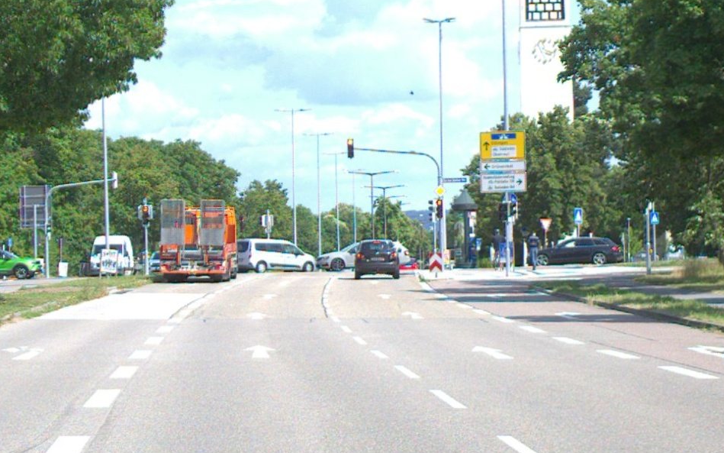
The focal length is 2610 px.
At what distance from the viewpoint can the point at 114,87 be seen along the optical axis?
63.5 meters

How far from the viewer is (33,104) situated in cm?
6206

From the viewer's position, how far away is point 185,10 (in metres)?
65.1

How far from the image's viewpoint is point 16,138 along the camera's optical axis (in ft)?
233

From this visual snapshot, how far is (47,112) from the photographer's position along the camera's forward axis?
64.7m

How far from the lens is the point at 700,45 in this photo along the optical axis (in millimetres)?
70241

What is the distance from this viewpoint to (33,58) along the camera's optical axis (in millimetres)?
62843

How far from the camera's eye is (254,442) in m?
20.2

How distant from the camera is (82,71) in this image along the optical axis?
205 ft

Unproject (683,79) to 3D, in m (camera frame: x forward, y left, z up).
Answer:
(70.87, -8.65, 3.93)
